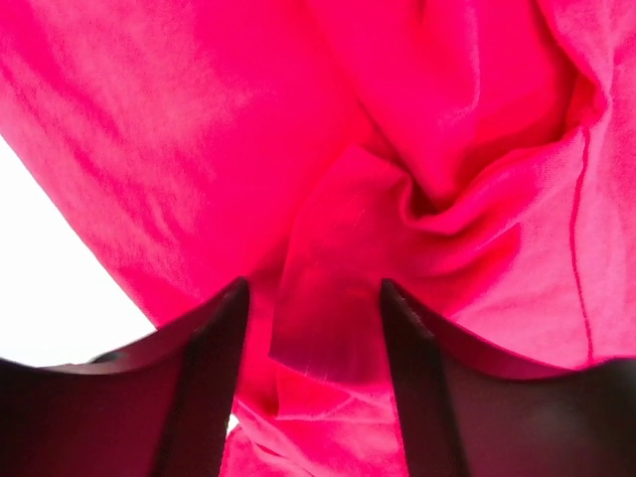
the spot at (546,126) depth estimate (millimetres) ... 149
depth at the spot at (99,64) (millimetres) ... 122
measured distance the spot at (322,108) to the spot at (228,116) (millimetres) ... 33
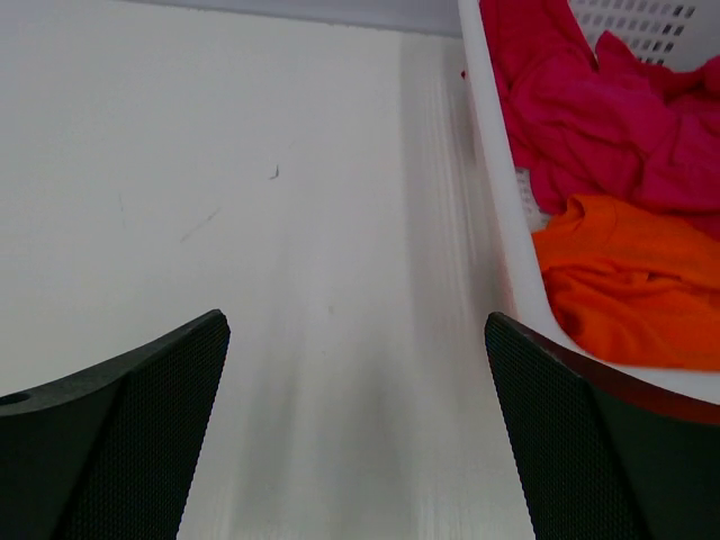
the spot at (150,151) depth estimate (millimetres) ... 333
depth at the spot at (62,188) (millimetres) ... 309
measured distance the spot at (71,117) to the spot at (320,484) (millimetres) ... 332
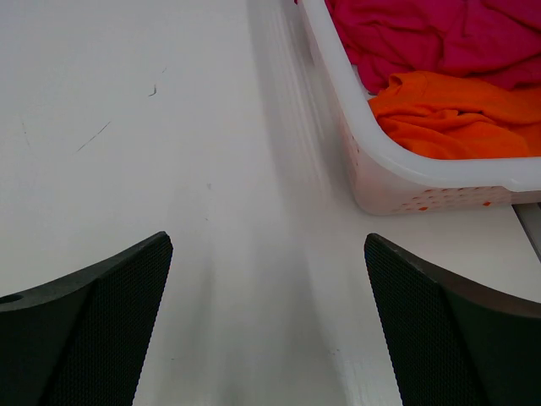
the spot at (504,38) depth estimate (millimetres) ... 260
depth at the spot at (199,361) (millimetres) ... 191
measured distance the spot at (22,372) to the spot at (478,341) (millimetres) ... 94
